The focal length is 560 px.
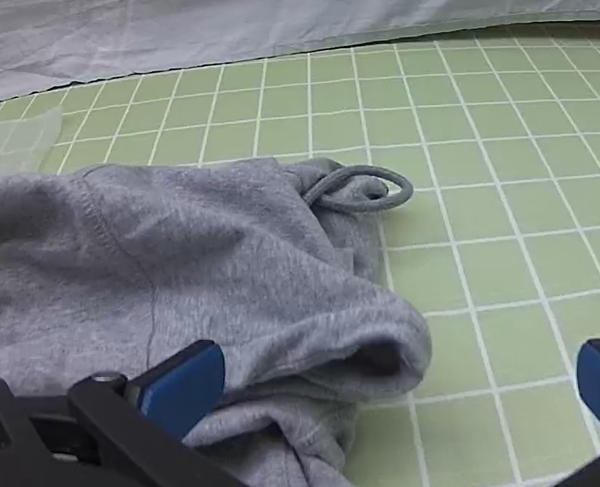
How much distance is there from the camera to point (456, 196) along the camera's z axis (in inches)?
12.91

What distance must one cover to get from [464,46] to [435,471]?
0.38m

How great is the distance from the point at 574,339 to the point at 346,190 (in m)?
0.14

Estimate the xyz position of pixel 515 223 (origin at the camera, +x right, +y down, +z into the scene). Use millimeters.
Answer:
(123, -11, 305)

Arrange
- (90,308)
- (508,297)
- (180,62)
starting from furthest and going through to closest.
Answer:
1. (180,62)
2. (508,297)
3. (90,308)

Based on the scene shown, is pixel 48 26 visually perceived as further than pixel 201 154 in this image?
Yes

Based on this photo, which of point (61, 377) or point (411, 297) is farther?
point (411, 297)

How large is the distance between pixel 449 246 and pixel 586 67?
0.26 metres

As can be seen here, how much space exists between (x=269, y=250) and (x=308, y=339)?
0.123ft

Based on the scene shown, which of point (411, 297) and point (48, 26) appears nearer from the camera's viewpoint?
point (411, 297)

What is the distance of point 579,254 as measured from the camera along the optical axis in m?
0.28

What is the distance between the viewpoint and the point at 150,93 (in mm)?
456

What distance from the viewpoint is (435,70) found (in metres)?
0.43

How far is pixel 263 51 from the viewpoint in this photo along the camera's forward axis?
480 millimetres

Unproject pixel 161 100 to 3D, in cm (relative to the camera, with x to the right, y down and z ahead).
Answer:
(-11.7, -11.4, 44.4)

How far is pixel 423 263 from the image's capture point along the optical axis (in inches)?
11.53

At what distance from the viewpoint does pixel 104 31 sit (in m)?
0.50

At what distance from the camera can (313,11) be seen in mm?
472

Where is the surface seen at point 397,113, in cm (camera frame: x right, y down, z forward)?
(6.9, -9.4, 39.4)

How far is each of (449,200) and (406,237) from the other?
4.1 cm

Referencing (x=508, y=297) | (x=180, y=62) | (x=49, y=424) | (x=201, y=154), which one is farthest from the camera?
(x=180, y=62)

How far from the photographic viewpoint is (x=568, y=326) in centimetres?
25.2

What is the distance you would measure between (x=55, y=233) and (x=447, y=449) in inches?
7.23
